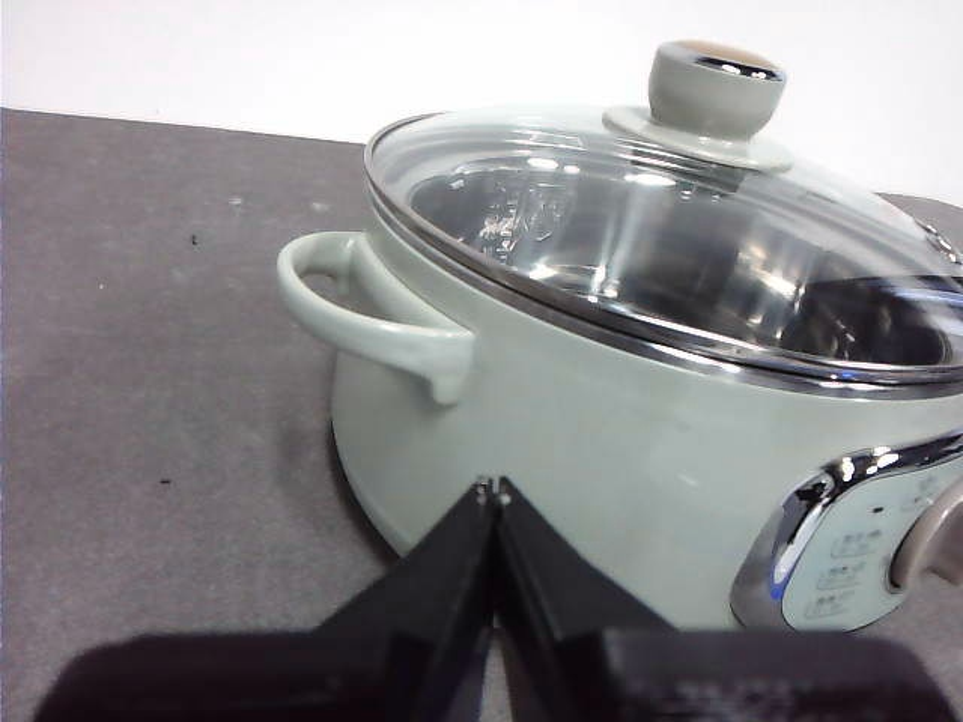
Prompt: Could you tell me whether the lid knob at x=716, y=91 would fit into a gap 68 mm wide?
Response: yes

